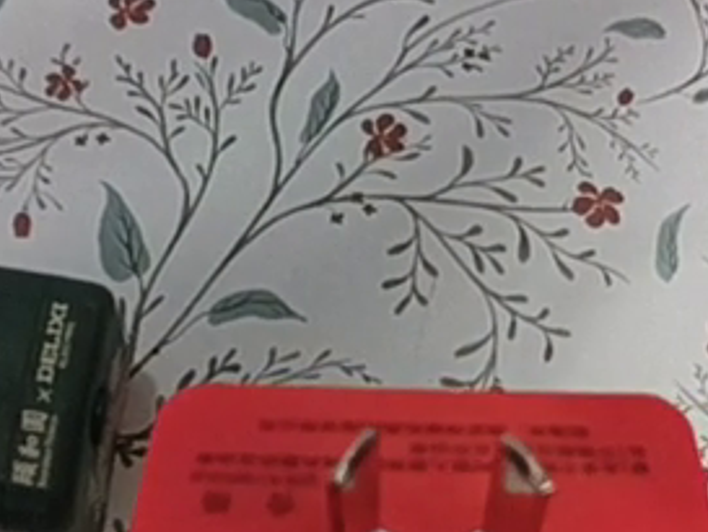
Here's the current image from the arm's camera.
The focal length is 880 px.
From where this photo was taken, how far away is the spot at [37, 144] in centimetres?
26 cm.

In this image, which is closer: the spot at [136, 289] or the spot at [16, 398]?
The spot at [16, 398].

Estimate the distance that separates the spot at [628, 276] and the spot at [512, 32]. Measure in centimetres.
10 cm.

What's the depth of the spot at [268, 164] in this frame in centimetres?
27 cm.

